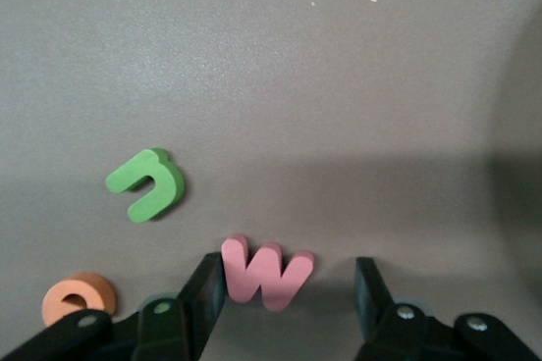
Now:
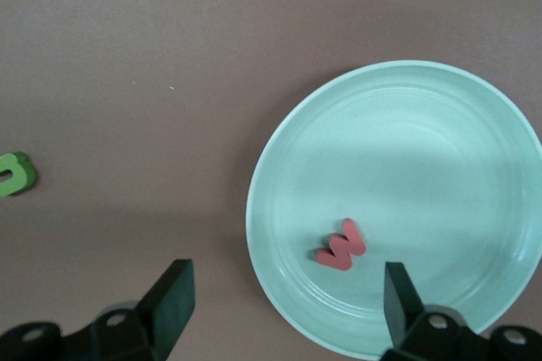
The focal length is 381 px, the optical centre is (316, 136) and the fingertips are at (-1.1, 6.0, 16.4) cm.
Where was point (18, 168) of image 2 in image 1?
[162, 171]
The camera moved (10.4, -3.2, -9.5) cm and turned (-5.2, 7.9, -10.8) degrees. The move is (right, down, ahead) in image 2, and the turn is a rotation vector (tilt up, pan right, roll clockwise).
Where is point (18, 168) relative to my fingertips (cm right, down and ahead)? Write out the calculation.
Same point in image 1: (162, 171)
Lens distortion: small
Corrected for the turn = (162, 171) rotated by (5.2, -7.9, 10.8) degrees = (96, 101)
Disparity in x = 96 − 18 = 78 px
Pixels from centre = 96 − 316 = -220 px
Depth = (focal length × move right − pixels from centre × move ahead) ÷ disparity = (381 × 10.4 − (-220) × (-9.5)) ÷ 78 = (3962.4 − 2090) ÷ 78 = 1872.4 ÷ 78 = 24.0 cm
Right of the camera ≈ -19.0 cm
Down from the camera ≈ 2.0 cm
Offset = (right, down, depth) − fingertips = (-19.0, 2.0, 24.0) − (-1.1, 6.0, 16.4) = (-17.9, -4.0, 7.6) cm
Would closing now pinch that exact spot? no
